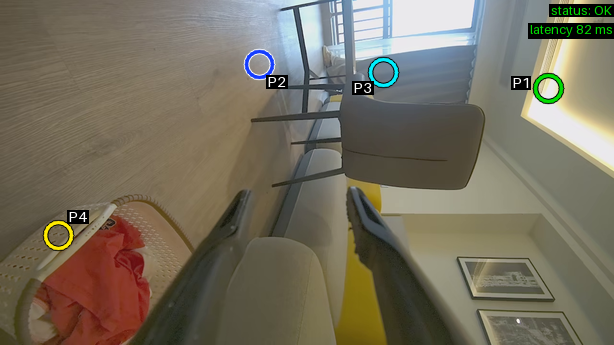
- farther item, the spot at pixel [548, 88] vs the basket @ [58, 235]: the spot at pixel [548, 88]
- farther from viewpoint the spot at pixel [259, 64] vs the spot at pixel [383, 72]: the spot at pixel [383, 72]
